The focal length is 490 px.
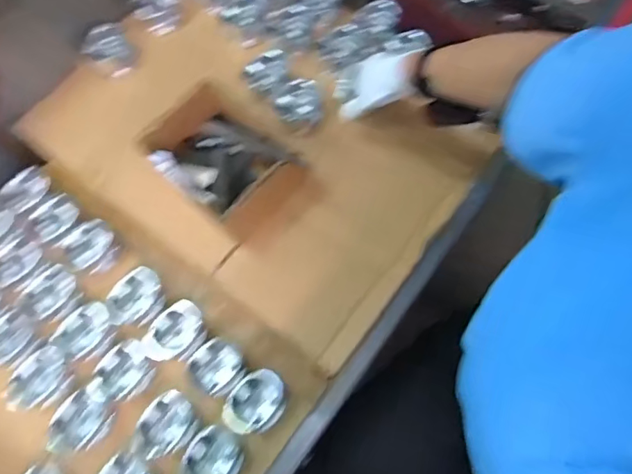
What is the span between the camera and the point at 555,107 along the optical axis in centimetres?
34.7

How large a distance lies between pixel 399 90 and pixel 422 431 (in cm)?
44.0

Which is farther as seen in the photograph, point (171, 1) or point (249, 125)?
point (171, 1)

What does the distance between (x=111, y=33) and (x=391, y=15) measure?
48.7 centimetres

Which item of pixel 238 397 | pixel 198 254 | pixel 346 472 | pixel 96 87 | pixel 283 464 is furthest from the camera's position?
pixel 96 87

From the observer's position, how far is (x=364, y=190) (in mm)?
780

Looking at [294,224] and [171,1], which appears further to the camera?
[171,1]

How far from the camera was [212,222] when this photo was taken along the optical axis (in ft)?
2.455

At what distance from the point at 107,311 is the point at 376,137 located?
491mm

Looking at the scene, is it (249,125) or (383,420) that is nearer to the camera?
(383,420)

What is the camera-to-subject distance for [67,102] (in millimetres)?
807

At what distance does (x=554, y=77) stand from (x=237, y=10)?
2.135ft

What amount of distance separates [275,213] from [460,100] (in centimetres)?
33.4

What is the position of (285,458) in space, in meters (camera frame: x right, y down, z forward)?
(-0.029, 0.215, 0.474)

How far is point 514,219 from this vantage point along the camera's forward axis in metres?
0.624

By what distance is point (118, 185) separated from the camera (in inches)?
30.45

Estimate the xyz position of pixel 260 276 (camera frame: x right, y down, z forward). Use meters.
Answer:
(-0.083, 0.060, 0.729)

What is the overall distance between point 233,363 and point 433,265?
0.328 m

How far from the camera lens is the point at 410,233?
0.767m

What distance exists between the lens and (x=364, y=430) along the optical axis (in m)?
0.619

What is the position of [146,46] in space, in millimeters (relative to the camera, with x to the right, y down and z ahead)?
(-297, -335, 859)

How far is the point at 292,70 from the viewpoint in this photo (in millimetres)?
802

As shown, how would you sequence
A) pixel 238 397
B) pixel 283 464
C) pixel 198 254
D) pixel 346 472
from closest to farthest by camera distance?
1. pixel 283 464
2. pixel 346 472
3. pixel 238 397
4. pixel 198 254
